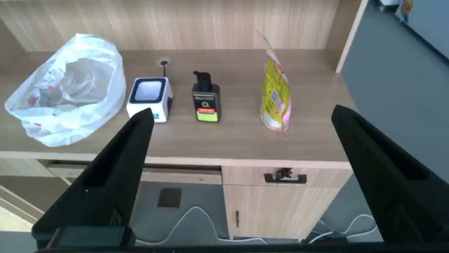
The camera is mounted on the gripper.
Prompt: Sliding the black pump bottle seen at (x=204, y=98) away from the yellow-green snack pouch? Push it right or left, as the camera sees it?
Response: left

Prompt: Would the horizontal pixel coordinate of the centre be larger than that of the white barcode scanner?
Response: yes

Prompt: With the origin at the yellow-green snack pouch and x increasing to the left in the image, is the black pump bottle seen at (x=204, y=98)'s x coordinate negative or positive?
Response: positive

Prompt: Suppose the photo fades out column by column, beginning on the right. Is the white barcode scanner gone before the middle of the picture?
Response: no

